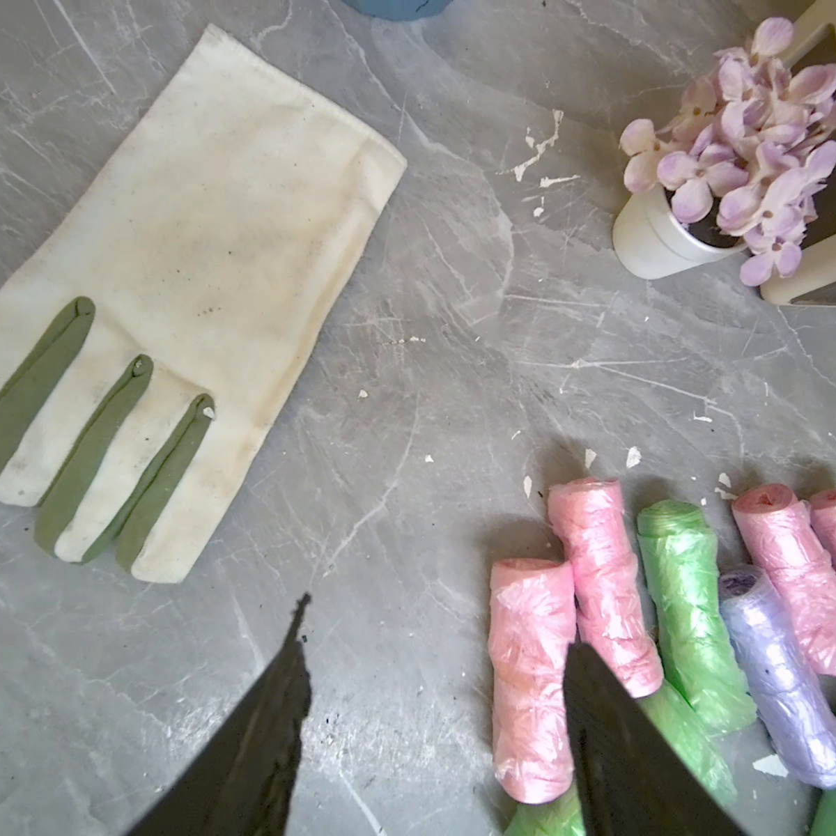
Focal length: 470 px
**Should a planner that only sees the left half of the picture be able to grasp the glove near (117, 378)?**
yes

**If the glove near (117, 378) started tipping sideways toward the purple roll near (809, 738), which side of the glove near (117, 378), left or right as the camera sees it, would need a brace?**
right

**For the purple roll near (809, 738) to be deleted by the crop, which half of the frame should be trimmed off, left or right?**
right

**Which side of the frame, right or left, is free of the pink roll near (772, 517)?**
left

